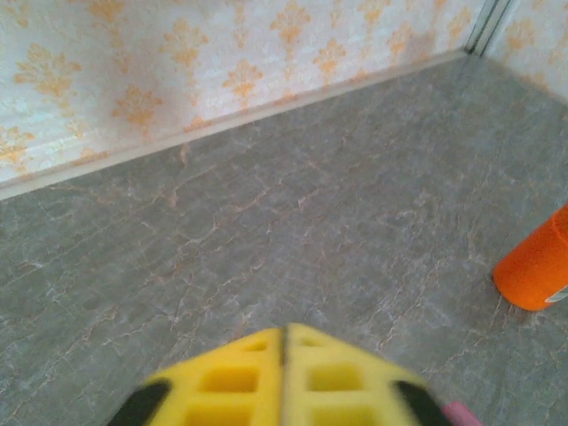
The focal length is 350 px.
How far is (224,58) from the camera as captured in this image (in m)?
0.435

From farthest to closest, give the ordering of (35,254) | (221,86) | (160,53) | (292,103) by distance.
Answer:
1. (292,103)
2. (221,86)
3. (160,53)
4. (35,254)

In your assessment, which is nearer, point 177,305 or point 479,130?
point 177,305

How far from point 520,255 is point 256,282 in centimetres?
23.3

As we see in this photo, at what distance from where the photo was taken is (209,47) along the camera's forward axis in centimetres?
41.4

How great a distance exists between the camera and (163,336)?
28.7 cm

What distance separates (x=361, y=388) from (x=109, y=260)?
0.319 meters

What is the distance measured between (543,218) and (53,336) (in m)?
0.501

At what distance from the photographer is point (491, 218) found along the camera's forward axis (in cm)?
38.4

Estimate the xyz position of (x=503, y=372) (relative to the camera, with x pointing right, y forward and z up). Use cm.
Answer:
(18.2, 28.1, -12.9)

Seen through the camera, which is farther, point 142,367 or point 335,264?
point 335,264

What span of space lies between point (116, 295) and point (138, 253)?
0.148 ft

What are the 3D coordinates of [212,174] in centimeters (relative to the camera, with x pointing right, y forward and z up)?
(-7.8, 40.6, 4.6)

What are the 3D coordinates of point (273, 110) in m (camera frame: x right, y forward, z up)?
(-0.008, 0.495, 0.146)

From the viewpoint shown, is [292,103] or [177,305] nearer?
[177,305]

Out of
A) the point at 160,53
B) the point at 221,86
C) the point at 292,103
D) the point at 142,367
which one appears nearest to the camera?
the point at 142,367

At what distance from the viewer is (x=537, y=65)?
60.5 cm

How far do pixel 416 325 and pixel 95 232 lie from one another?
1.041 ft

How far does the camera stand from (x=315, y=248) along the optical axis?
348 mm

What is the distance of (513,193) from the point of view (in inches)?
16.13

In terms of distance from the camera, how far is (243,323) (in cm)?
29.7

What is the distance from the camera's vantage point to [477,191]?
0.409 metres

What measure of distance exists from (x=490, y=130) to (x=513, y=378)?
0.340 m
